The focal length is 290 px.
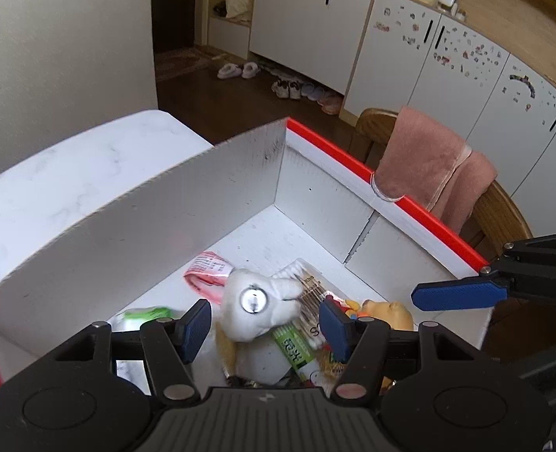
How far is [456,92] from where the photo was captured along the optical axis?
1242 millimetres

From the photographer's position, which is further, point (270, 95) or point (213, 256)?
point (270, 95)

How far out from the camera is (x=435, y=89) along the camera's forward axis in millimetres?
1329

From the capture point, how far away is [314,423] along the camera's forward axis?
0.161 feet

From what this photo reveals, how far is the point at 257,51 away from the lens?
212.0cm

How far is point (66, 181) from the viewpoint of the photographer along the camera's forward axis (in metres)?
0.297

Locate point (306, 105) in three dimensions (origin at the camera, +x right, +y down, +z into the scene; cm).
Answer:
(21.1, -86.9, 200.0)

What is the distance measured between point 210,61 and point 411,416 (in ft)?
8.968

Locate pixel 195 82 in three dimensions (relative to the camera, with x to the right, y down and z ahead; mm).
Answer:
(-644, -1144, 2067)

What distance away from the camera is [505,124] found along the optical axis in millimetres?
1117

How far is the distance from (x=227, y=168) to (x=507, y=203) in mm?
436

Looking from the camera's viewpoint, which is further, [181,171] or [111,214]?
[181,171]

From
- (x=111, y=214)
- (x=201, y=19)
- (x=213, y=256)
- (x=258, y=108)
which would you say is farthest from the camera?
(x=201, y=19)

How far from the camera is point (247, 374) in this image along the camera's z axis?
197 mm

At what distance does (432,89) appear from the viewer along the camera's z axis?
134.1 centimetres

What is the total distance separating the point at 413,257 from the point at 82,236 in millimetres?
233

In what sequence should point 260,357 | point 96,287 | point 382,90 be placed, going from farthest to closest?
1. point 382,90
2. point 260,357
3. point 96,287

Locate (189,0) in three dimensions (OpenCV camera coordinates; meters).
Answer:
(-0.814, -2.162, 2.102)

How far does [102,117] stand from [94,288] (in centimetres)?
109.1

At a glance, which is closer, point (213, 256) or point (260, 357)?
point (260, 357)

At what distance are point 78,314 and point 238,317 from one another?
0.403 feet

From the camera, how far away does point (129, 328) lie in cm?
14.4

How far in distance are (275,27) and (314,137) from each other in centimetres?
216.3
